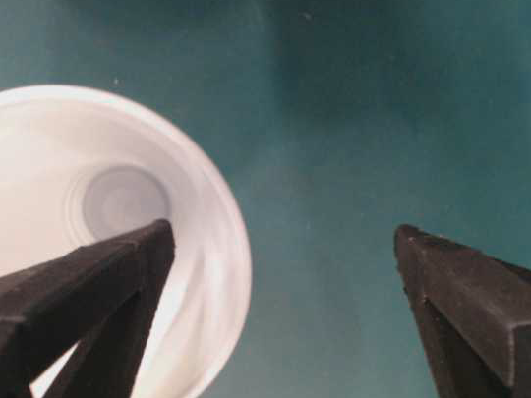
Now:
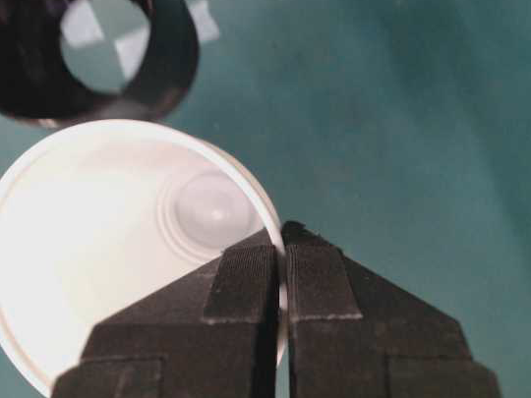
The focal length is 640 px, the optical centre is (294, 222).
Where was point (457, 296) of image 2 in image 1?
[415, 379]
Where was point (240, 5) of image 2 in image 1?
out of view
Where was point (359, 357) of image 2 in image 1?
on the gripper
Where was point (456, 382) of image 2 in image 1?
on the gripper
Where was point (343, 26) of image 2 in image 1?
out of view
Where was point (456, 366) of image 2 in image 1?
on the gripper
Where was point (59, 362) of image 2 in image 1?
out of view
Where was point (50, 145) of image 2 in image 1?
moved
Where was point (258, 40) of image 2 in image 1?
out of view
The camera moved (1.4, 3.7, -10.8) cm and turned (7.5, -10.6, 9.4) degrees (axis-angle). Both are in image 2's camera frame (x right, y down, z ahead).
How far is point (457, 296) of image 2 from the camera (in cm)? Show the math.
Match in image 1: (415, 379)
Lens distortion: small
Corrected for the turn = (415, 379) rotated by (-7.5, 10.6, -9.4) degrees = (586, 449)
Disparity in y = 449 - 296 = 153 px
Pixels from centre = 449 - 222 = 227 px
Depth = (focal length × move down - pixels from centre × move ahead) / disparity = (640 × 3.7 - 227 × (-10.8)) / 153 = (2368 - (-2451.6)) / 153 = 4819.6 / 153 = 31.5 cm
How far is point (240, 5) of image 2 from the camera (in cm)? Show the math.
Match in image 1: out of view, so can't triangulate
Depth by eye ≈ 30.4 cm
